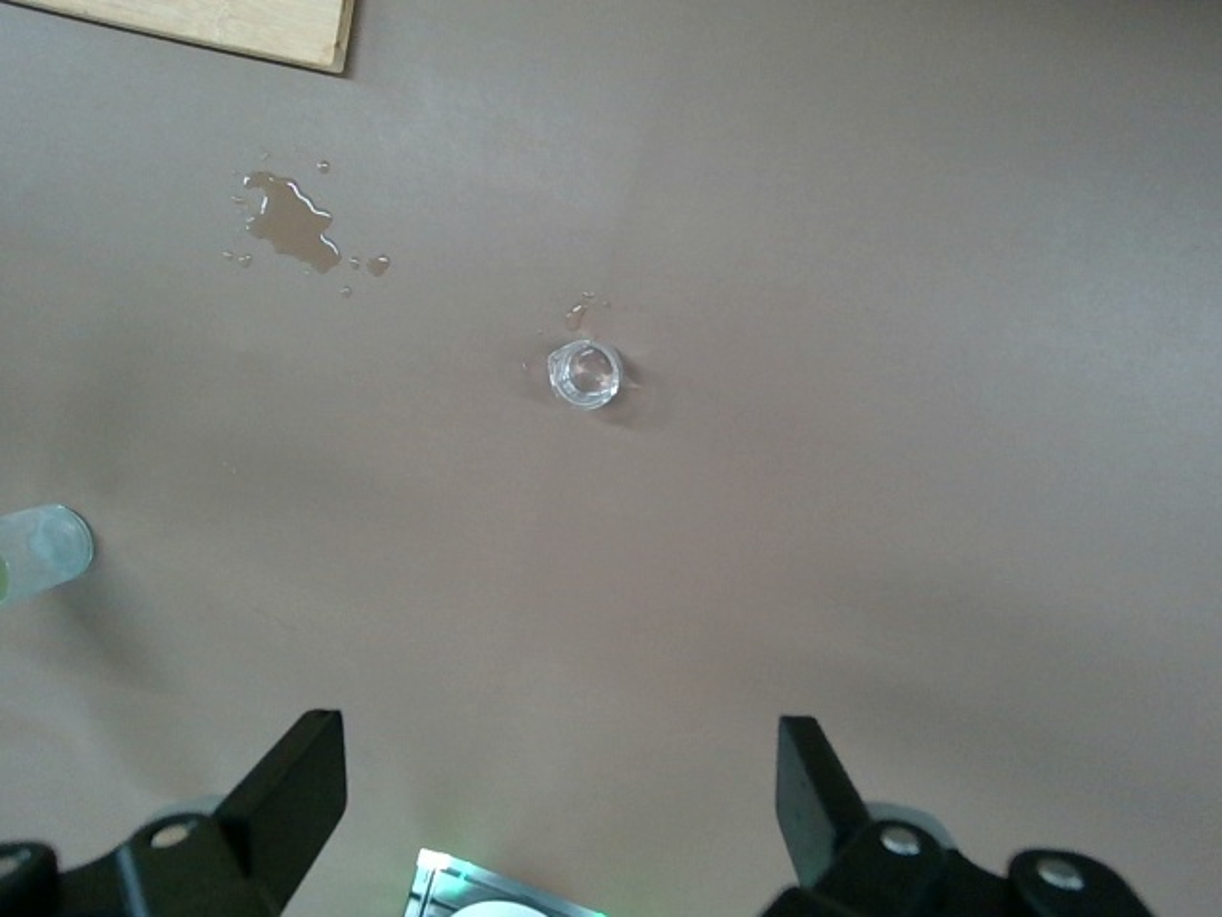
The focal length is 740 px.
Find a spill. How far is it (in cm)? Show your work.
Pixel: (287, 220)
Endpoints: (274, 247), (307, 198)
Size in pixels = √((307 - 274)² + (247 - 198)²) = 59 px
True size ≈ 4.8 cm
Distance from the camera = focal length × true size / size in pixels = 740 × 4.8 / 59 = 60.2 cm
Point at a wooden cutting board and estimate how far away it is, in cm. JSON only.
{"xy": [302, 33], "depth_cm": 54.1}
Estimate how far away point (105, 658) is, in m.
0.69
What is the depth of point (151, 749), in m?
0.70
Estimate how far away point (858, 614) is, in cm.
58.2
